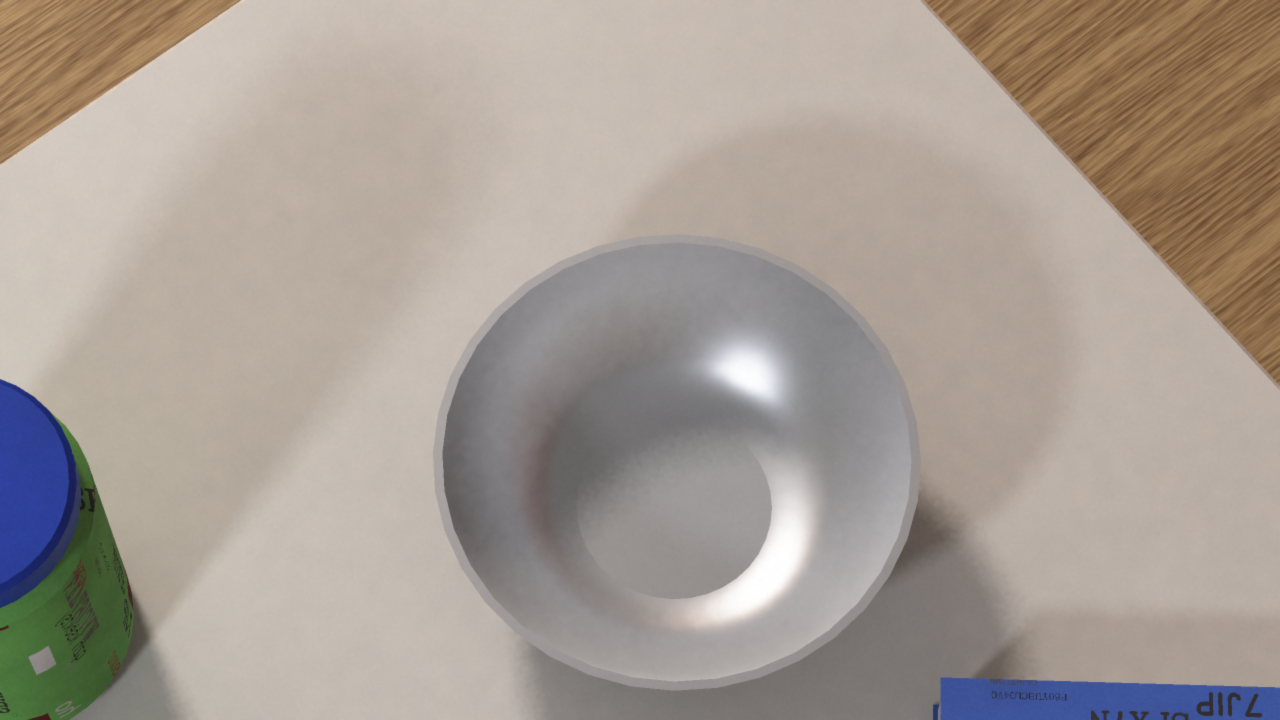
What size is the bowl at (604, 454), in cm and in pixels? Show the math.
Real size ≈ 15.4 cm
Endpoints: (435, 438), (918, 486)
Apparent size = √((918 − 435)² + (486 − 438)²) = 485 px
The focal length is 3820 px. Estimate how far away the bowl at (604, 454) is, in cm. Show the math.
Depth = focal length × real size / apparent size = 3820 × 15.4 / 485 = 121.3 cm
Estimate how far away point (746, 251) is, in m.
1.24
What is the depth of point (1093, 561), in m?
1.25
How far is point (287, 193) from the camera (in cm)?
130.2
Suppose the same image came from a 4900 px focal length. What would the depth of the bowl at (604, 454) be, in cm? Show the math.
Depth = focal length × real size / apparent size = 4900 × 15.4 / 485 = 155.6 cm
